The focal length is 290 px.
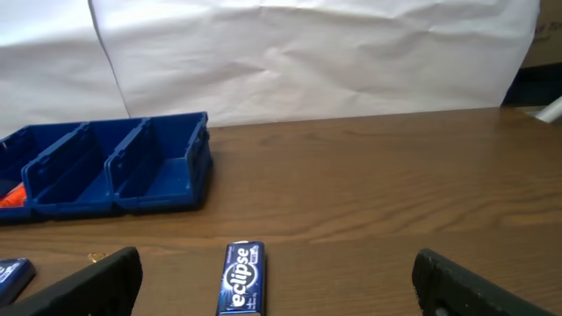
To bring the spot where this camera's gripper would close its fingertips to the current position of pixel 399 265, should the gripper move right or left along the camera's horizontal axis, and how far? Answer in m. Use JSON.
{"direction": "right", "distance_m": 0.121}

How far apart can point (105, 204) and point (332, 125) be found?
1.383 ft

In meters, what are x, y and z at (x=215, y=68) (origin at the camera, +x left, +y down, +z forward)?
(0.121, -0.176, 0.543)

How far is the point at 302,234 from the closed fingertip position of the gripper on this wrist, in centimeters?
24.3

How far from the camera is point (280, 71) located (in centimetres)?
55.3

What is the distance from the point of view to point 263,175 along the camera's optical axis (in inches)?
17.64

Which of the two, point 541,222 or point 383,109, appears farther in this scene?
point 383,109

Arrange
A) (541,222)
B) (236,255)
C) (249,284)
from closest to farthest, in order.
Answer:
1. (249,284)
2. (236,255)
3. (541,222)

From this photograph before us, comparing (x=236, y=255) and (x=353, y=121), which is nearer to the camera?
(x=236, y=255)

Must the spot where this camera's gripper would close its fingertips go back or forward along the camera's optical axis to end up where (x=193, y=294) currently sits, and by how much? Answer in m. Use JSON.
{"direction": "forward", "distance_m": 0.176}

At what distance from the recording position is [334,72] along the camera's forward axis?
561mm

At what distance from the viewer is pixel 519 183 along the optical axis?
394 millimetres

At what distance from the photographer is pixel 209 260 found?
0.310 meters

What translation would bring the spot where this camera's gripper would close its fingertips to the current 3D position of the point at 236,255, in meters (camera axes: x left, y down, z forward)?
(0.042, 0.063, 0.183)

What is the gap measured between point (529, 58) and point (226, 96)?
654 mm

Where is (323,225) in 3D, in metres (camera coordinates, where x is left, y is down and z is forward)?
(-0.053, 0.078, 0.347)

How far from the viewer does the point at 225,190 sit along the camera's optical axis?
41.9 centimetres

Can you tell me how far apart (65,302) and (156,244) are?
295mm

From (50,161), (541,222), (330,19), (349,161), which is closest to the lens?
(541,222)

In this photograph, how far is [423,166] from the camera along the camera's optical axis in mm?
446

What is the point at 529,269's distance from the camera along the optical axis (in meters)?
0.278

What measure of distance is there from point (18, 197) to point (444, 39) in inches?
29.19

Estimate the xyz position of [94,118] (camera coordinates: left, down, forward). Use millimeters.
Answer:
(381, -86, 589)

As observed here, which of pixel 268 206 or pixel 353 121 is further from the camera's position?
pixel 353 121

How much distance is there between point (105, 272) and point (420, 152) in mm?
497

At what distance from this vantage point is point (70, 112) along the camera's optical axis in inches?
22.90

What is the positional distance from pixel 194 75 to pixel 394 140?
39.4cm
